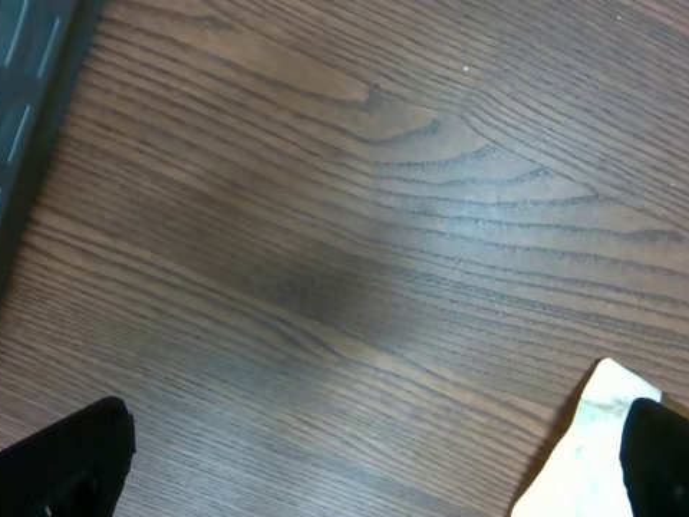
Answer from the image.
Is point (177,246) less than 30 cm from the camera?
yes
Measure point (530,467) to point (661,55), straight line.
About 23.5 cm apart.
Guess how far point (45,415) is from the lens.
Close to 26.2 cm.
